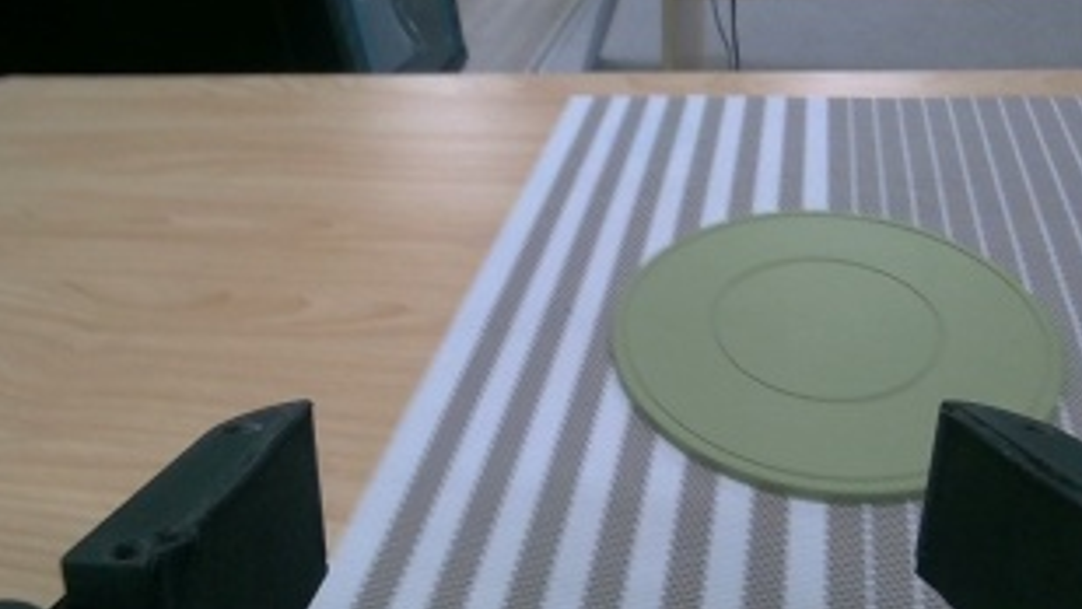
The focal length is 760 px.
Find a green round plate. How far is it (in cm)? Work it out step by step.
Pixel: (810, 323)
Edge pixels: (614, 357), (1059, 357)
Size in the image = 1059 − 614 = 445 px
Real size ≈ 15.6 cm
Depth = focal length × real size / size in the image = 760 × 15.6 / 445 = 26.6 cm
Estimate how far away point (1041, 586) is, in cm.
7.4
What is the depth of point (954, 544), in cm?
8.7
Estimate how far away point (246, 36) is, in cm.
136.0
